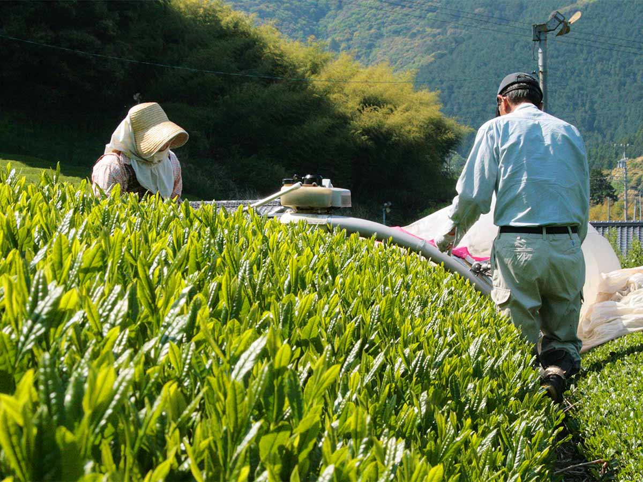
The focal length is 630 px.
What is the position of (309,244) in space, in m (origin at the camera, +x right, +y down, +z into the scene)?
(-0.05, 0.02, 2.84)

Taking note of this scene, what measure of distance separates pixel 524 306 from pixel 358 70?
115 ft

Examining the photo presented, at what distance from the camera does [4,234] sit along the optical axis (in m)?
1.55

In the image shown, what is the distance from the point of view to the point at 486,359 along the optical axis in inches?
77.6

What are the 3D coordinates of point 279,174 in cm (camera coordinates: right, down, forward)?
(-192, -309, 2908)

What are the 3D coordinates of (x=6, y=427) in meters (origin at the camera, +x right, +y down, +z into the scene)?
(-0.30, 0.17, 0.59)

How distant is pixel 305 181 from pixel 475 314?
2543 millimetres

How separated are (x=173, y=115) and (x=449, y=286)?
1135 inches

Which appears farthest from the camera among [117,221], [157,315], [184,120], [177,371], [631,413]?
[184,120]

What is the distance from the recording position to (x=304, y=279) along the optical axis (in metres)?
1.97

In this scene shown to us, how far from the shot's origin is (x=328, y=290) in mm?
1975

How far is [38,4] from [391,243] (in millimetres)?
26738

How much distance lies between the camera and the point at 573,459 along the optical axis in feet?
12.3

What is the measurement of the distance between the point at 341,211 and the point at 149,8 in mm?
13958

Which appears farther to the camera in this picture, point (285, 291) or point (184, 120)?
point (184, 120)

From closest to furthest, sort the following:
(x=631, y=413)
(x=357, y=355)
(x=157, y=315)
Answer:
(x=157, y=315), (x=357, y=355), (x=631, y=413)

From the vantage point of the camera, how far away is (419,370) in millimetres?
1513

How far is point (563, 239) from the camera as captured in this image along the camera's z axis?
13.4ft

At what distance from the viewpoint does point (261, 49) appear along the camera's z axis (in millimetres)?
34031

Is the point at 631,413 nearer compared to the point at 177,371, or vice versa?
the point at 177,371

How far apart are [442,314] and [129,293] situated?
146 cm

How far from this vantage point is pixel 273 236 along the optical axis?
2463mm
